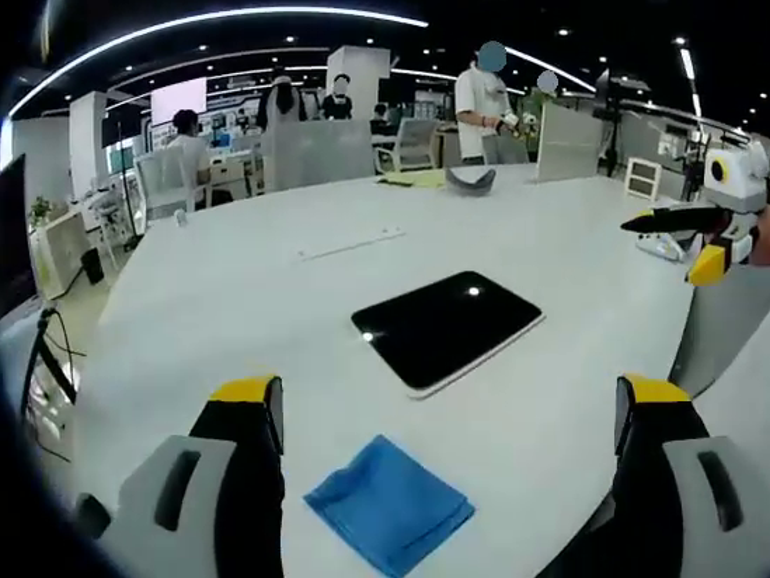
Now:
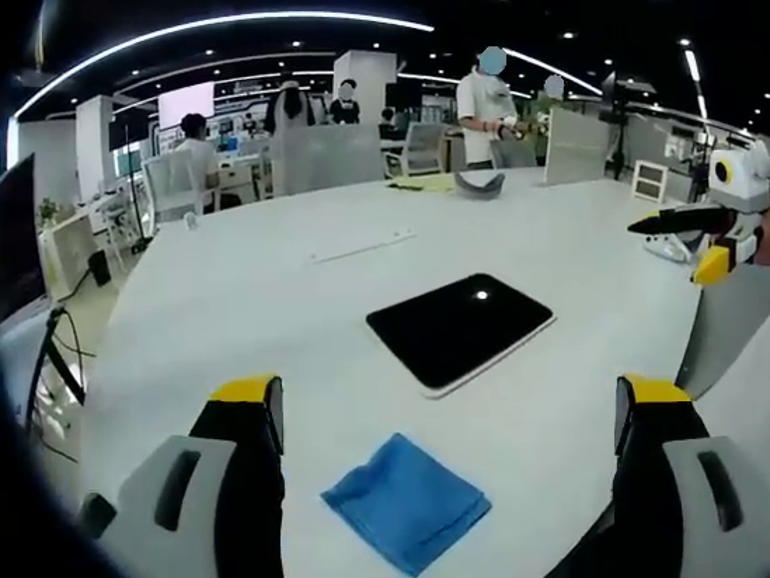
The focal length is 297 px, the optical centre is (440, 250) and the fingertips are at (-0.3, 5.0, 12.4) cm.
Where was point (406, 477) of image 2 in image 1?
[388, 480]
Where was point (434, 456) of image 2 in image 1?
[417, 459]
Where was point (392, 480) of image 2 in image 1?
[374, 483]
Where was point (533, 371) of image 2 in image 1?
[521, 370]
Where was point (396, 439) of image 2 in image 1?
[378, 441]
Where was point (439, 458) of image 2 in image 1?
[422, 460]
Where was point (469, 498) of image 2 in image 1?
[452, 502]
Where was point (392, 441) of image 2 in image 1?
[374, 443]
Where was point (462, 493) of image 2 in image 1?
[445, 496]
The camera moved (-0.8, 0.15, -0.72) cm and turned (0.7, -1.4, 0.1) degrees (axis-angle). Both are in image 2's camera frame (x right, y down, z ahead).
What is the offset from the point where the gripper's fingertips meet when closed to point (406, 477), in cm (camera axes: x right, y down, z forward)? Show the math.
In image 1: (388, 480)
Lens distortion: too large to triangulate
Depth ≈ 18.2 cm
Right of the camera ≈ -2.7 cm
Down from the camera ≈ 17.8 cm
From the fingertips = (right, down, depth) − fingertips = (-2.7, 17.8, 18.2) − (-0.3, 5.0, 12.4) = (-2.4, 12.8, 5.8) cm
Would closing now pinch that exact spot? no
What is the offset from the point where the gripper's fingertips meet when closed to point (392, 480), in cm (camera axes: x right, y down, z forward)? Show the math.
In image 1: (374, 483)
Lens distortion: too large to triangulate
Depth ≈ 18.0 cm
Right of the camera ≈ -3.8 cm
Down from the camera ≈ 18.1 cm
From the fingertips = (right, down, depth) − fingertips = (-3.8, 18.1, 18.0) − (-0.3, 5.0, 12.4) = (-3.5, 13.1, 5.6) cm
Would closing now pinch that exact spot? no
